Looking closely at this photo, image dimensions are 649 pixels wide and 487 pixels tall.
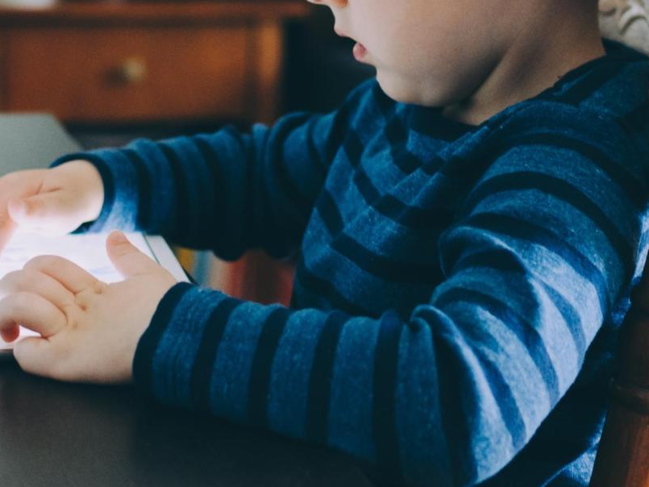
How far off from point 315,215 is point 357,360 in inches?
12.7

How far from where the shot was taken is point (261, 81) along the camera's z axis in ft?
6.78

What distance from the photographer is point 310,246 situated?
2.50 feet

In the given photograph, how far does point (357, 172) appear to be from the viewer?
75 cm

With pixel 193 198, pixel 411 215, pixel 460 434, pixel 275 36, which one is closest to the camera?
pixel 460 434

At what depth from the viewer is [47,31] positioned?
1920 millimetres

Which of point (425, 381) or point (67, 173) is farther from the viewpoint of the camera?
point (67, 173)

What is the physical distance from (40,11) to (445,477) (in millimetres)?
1608

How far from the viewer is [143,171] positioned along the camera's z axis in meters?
0.78

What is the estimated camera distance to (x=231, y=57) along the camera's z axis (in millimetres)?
2044

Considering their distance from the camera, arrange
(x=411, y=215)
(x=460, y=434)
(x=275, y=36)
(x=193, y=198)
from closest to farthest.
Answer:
1. (x=460, y=434)
2. (x=411, y=215)
3. (x=193, y=198)
4. (x=275, y=36)

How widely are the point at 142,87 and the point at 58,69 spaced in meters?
0.15

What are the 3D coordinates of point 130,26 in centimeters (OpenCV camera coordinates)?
(-35, -39, 197)

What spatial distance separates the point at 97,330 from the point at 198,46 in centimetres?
158

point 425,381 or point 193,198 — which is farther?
point 193,198

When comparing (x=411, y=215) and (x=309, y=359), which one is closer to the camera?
(x=309, y=359)

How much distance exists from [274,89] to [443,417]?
5.49 feet

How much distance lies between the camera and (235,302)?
0.50 meters

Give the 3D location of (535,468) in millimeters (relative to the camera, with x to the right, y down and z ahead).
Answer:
(115, 122, 601)

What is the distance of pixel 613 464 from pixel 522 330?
4.9 inches

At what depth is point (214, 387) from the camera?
0.47 meters

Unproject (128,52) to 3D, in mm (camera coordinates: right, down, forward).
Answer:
(-354, -344, 1980)

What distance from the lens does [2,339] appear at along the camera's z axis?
0.51 m
